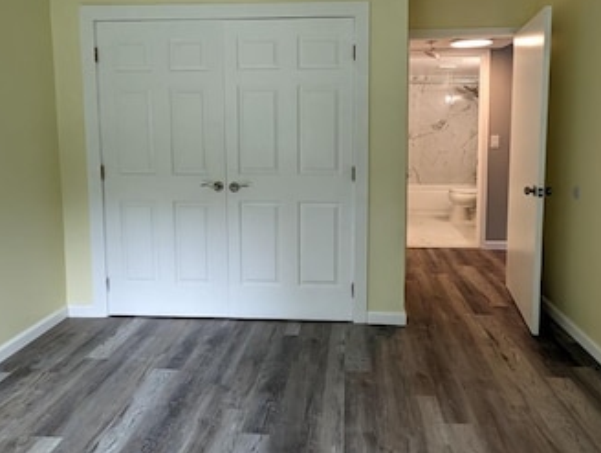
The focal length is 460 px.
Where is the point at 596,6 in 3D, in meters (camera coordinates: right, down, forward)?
(1.65, -1.23, 2.34)

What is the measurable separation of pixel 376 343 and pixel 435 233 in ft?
10.4

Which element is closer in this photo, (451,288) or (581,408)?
(581,408)

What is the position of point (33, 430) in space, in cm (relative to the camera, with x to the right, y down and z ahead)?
(-115, 85, 217)

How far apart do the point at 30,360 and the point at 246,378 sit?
126 cm

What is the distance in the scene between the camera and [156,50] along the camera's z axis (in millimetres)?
2864

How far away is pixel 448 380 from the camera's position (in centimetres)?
245

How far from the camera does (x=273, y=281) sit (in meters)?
3.14

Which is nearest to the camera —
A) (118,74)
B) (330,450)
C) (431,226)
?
(330,450)

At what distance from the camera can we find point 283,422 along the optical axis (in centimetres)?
216

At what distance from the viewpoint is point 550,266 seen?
324 cm

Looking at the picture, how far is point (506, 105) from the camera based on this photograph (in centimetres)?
457

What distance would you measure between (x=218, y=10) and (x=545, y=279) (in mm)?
2955

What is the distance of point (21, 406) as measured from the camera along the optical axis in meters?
2.35

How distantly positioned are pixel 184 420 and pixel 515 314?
7.41 ft

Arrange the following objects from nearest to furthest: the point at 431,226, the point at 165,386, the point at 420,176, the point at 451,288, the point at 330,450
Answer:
1. the point at 330,450
2. the point at 165,386
3. the point at 451,288
4. the point at 431,226
5. the point at 420,176

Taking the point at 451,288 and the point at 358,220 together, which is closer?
the point at 358,220

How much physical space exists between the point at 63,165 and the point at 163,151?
69cm

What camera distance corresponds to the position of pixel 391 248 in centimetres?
295

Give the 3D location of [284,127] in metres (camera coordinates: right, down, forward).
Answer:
(-0.09, -0.66, 2.88)

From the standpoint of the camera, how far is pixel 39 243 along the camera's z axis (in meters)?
2.97

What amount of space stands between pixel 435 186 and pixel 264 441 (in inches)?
235

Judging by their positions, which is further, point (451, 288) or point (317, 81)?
point (451, 288)
